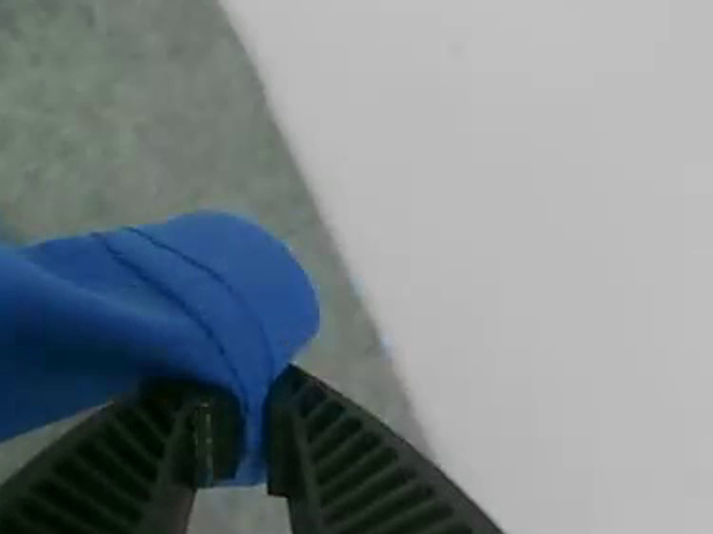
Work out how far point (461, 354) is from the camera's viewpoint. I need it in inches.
approximately 22.9 in
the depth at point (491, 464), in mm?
approximately 621 mm
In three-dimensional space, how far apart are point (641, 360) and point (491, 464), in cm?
approximately 15.3 cm
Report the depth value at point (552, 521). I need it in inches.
approximately 24.4 in
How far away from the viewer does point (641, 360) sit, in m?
approximately 0.516 m
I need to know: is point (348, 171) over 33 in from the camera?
no
